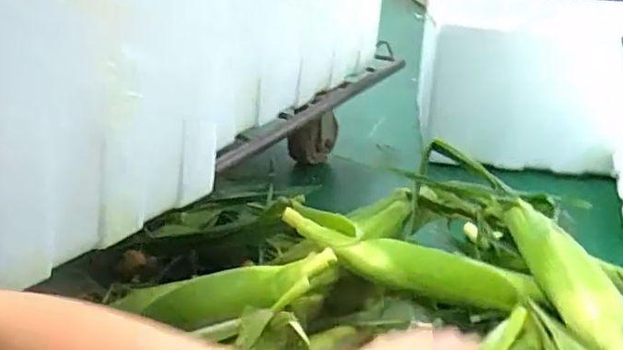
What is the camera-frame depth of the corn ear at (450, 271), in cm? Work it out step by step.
Edges: (349, 245), (539, 297)
Physical size parallel to the image plane: about 22.1 cm
Size in the image = sqrt((539 - 349)^2 + (297 - 245)^2) = 197 px
Focal length: about 580 px
Depth = focal length * physical size / size in the image = 580 * 22.1 / 197 = 65.1 cm
